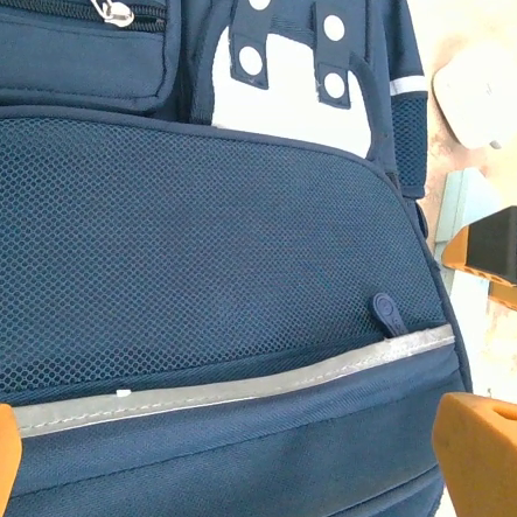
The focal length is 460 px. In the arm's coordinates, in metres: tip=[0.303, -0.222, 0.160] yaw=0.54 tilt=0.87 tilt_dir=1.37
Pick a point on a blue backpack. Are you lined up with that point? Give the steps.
Blue backpack: pixel (137, 228)
Going straight down, the gripper lands at: (141, 399)
Offset right in the image: about 0.006 m
Offset up in the image: about 0.050 m
Image right, in the arm's axes = (cos(yaw), sin(yaw)) = (cos(0.54), sin(0.54)) = (0.858, 0.514)
Image up, in the arm's axes = (-sin(yaw), cos(yaw)) = (-0.514, 0.858)
Move = offset right * image right + offset up * image up = 0.006 * (0.858, 0.514) + 0.050 * (-0.514, 0.858) = (-0.021, 0.046) m
Goal = tip + move = (0.303, -0.222) + (-0.021, 0.046) = (0.282, -0.176) m
Distance to move = sqrt((-0.021)^2 + 0.046^2) = 0.051 m
Lined up (within 0.02 m)? 0.051 >= 0.02, so no
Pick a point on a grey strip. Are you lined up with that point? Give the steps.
Grey strip: pixel (67, 414)
Going straight down, the gripper lands at: (141, 399)
Offset right in the image: about -0.019 m
Offset up in the image: about -0.003 m
Image right, in the arm's axes = (cos(yaw), sin(yaw)) = (cos(0.54), sin(0.54)) = (0.858, 0.514)
Image up, in the arm's axes = (-sin(yaw), cos(yaw)) = (-0.514, 0.858)
Move = offset right * image right + offset up * image up = -0.019 * (0.858, 0.514) + (-0.003) * (-0.514, 0.858) = (-0.015, -0.012) m
Goal = tip + move = (0.303, -0.222) + (-0.015, -0.012) = (0.288, -0.234) m
Distance to move = sqrt((-0.015)^2 + (-0.012)^2) = 0.019 m
Lined up (within 0.02 m)? 0.019 < 0.02, so yes
